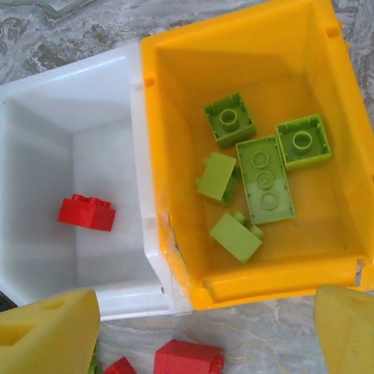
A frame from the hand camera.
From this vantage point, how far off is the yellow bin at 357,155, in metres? around 0.153 metres
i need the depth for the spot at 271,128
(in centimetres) around 24.1 centimetres
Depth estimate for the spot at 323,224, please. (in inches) around 8.5 inches
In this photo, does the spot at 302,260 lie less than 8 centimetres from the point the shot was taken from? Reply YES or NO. NO
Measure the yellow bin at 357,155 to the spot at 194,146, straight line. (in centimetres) around 13.1 centimetres
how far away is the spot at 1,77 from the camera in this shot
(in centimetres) around 35.3 centimetres
